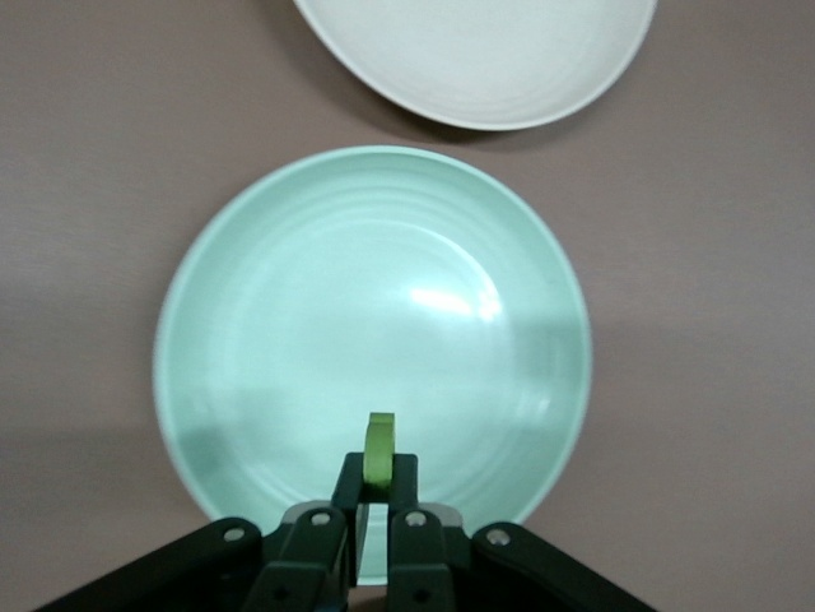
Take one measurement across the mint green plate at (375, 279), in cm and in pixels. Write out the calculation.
Actual size ≈ 19.6 cm
Opposite edges: (157, 339), (588, 339)
Apparent size = 588 − 157 = 431 px
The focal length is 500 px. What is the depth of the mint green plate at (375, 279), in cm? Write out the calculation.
Depth = focal length × actual size / apparent size = 500 × 19.6 / 431 = 22.7 cm
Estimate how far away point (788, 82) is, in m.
0.305
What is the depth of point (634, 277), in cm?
28.1
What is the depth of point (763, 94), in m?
0.301
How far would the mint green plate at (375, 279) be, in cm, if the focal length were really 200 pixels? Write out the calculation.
Depth = focal length × actual size / apparent size = 200 × 19.6 / 431 = 9.1 cm
